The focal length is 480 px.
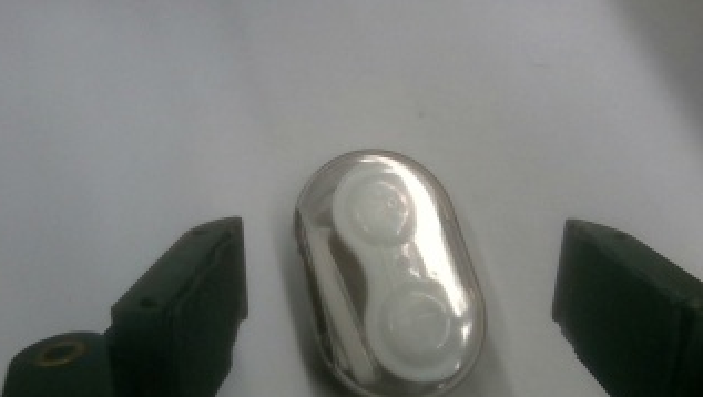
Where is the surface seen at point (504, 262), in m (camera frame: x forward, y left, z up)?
(0.136, -0.043, -0.018)

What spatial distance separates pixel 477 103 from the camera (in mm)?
154

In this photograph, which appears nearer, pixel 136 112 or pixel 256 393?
pixel 256 393

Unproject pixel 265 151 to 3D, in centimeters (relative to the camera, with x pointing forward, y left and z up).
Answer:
(14.5, 2.6, 1.4)

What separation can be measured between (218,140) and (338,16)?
59mm

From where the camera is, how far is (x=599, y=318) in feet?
0.27

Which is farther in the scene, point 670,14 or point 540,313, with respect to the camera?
point 670,14

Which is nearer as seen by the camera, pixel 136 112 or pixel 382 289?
pixel 382 289

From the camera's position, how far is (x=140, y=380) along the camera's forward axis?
0.213ft

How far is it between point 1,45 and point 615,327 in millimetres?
187

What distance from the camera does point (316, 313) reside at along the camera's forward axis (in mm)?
115

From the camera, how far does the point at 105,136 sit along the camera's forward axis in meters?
0.14

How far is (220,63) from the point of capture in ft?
0.51

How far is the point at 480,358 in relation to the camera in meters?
0.13

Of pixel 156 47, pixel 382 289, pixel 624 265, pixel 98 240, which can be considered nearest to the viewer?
pixel 624 265

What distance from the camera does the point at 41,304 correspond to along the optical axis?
12.7cm

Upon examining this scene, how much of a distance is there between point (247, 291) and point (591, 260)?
3.23 inches

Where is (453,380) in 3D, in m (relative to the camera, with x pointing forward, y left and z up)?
(0.109, -0.023, -0.042)

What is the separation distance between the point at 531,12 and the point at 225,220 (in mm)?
132

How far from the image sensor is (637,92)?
0.520ft

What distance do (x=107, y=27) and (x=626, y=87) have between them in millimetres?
172

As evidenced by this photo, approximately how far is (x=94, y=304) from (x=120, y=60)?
0.08 meters

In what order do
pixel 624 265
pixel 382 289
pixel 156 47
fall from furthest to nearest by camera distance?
pixel 156 47 > pixel 382 289 > pixel 624 265
